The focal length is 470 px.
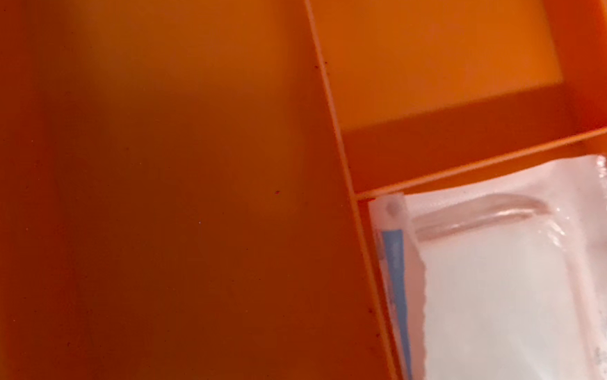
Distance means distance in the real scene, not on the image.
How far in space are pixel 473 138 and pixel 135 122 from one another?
0.301 ft

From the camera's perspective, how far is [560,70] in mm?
125

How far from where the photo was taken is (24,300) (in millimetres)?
123

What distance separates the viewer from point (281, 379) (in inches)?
5.27

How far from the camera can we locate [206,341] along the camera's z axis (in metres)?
0.136

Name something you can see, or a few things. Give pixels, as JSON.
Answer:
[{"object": "gauze packet", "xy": [511, 335]}]

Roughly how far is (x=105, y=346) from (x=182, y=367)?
19mm

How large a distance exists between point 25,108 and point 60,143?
0.010 metres

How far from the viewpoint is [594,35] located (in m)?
0.110

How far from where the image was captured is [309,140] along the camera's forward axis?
13.4cm

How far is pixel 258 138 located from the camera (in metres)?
0.135

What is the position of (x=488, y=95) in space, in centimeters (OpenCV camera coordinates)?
(5.4, -2.6, 12.8)

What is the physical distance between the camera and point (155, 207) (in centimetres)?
13.8

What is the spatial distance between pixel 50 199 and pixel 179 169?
30mm

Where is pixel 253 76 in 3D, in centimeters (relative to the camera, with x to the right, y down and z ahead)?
(-1.2, -3.0, 13.6)
